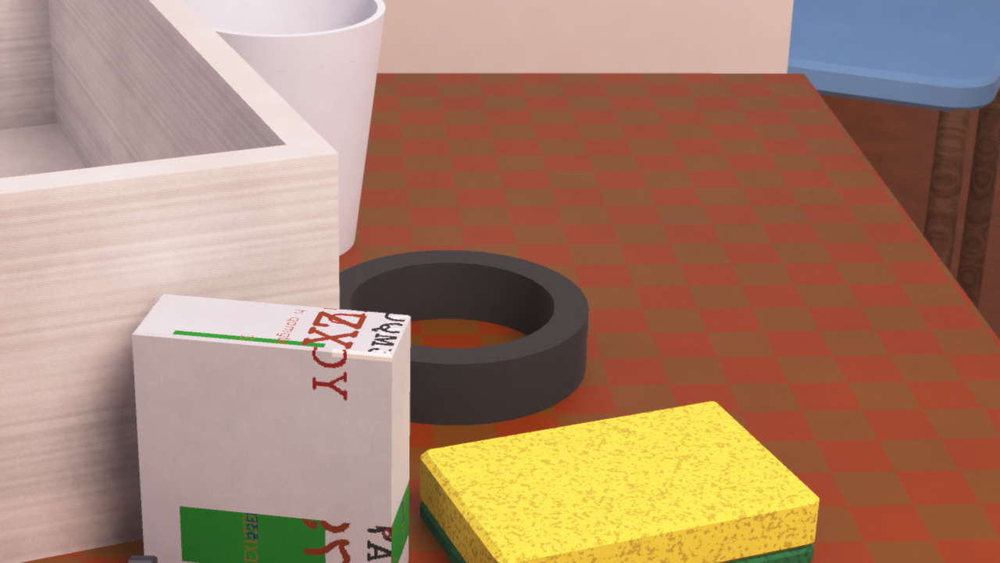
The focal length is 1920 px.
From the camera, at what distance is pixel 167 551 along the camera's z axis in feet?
1.87

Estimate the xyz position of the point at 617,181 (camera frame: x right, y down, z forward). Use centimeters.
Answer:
(5.5, -4.7, 90.0)

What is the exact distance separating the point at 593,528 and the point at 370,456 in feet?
0.23

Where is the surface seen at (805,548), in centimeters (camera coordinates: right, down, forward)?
(9.5, 8.3, 59.5)

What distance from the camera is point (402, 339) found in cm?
54.8

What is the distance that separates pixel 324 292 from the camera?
593mm

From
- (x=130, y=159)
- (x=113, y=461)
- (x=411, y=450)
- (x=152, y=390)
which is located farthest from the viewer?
(x=130, y=159)

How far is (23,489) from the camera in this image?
57.8 cm

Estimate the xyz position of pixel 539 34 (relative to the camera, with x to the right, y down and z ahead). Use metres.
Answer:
(0.023, -0.145, 1.128)

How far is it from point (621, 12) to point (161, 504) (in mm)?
629

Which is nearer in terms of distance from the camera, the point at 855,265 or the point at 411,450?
the point at 411,450

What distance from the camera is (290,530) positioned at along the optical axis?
56.1 centimetres

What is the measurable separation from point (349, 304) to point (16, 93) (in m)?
0.30

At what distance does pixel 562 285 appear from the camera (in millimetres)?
728

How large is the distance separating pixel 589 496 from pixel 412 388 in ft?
0.35

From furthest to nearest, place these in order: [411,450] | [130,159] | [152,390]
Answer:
[130,159], [411,450], [152,390]

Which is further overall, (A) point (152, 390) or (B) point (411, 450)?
(B) point (411, 450)

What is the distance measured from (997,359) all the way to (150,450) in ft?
1.12

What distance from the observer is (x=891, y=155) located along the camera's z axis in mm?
2846

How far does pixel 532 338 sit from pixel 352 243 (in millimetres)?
158

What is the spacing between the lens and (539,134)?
957 mm

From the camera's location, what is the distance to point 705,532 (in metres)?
0.58
